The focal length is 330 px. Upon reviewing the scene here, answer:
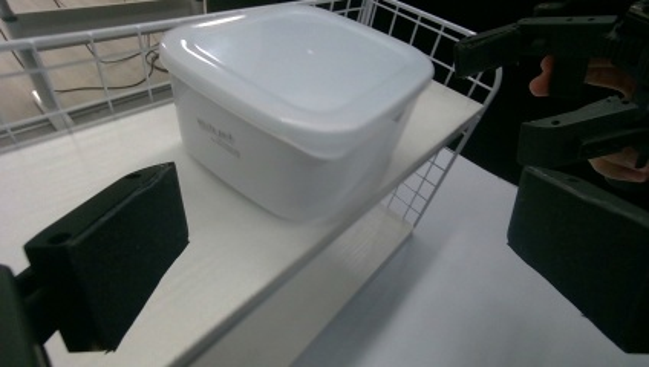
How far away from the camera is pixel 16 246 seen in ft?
0.46

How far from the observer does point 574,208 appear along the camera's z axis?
0.222 feet

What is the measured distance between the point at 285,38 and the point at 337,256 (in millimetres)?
263

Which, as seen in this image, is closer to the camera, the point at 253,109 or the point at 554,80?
the point at 253,109

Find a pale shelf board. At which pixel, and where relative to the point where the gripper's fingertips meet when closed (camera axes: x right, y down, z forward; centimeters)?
[94, 153], offset (-13.9, -1.9, 7.3)

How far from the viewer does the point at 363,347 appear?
0.33 metres

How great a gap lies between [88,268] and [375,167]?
16.4 cm

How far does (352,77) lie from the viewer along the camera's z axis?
0.535 feet

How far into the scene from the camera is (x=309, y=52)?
0.17 meters

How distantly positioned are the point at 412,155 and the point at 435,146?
1.07 inches

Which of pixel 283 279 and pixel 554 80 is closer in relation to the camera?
pixel 283 279

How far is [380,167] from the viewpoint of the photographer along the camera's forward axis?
0.694 ft

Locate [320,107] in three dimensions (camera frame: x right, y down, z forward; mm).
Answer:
(-2, -31, 138)

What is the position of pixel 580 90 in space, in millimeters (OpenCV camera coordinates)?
(158, -57, 203)

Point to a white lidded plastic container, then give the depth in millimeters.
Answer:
(297, 92), 144 millimeters

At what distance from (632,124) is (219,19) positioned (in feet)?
0.65

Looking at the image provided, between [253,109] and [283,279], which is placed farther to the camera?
[283,279]

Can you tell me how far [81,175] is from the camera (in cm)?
17.3

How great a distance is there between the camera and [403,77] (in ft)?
0.55
